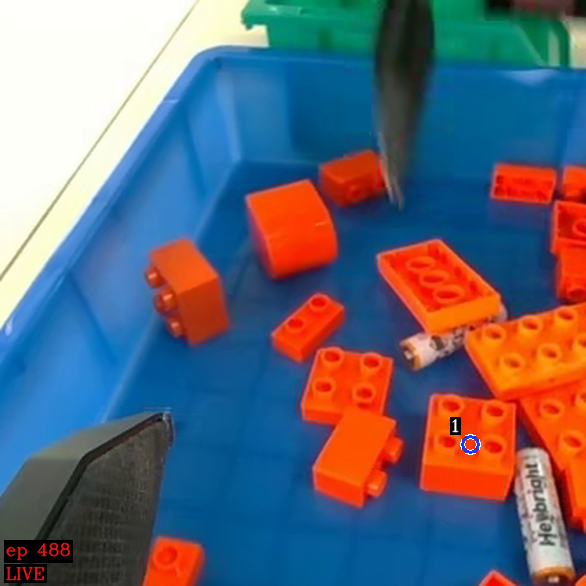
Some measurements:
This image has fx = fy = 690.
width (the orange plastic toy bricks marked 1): 1 inch
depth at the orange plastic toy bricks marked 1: 9 inches
